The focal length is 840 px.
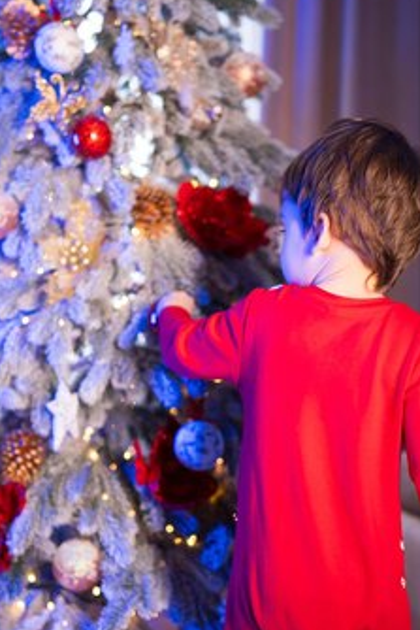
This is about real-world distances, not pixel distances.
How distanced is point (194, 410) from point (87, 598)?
45 centimetres

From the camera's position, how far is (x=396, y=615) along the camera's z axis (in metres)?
1.14

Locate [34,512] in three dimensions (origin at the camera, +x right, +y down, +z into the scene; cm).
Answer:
(-31, 35, 147)

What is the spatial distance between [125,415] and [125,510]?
18 centimetres

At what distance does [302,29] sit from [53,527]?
6.11 feet

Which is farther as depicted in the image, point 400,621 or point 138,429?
point 138,429

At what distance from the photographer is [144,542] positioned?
60.7 inches

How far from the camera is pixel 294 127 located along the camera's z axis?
276 centimetres

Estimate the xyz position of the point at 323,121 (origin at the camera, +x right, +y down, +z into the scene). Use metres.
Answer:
(0.37, -0.62, 2.83)

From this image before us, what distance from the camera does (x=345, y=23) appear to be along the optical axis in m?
2.83

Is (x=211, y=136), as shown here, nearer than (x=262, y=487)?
No

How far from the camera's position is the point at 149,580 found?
4.89ft

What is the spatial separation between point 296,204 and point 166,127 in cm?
48

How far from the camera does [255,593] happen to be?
1163 mm

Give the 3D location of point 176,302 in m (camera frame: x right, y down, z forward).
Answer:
(-0.06, -0.02, 1.42)

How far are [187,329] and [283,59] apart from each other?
5.53ft

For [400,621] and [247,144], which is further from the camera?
[247,144]

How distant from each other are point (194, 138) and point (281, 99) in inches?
47.5

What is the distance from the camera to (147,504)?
153cm

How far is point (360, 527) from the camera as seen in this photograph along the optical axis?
3.73ft

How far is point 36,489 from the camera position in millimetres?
1494
